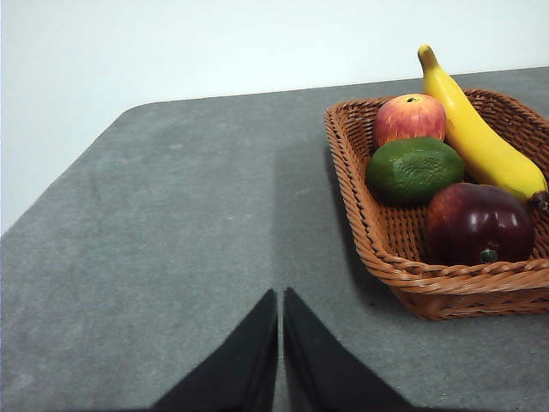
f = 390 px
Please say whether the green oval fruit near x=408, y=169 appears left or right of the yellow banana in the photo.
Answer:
left
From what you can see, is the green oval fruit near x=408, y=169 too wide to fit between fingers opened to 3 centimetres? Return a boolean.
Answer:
True
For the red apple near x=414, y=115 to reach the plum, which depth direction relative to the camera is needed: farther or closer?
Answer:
closer
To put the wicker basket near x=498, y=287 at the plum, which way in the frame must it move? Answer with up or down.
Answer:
up
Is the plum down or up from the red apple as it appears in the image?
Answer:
down
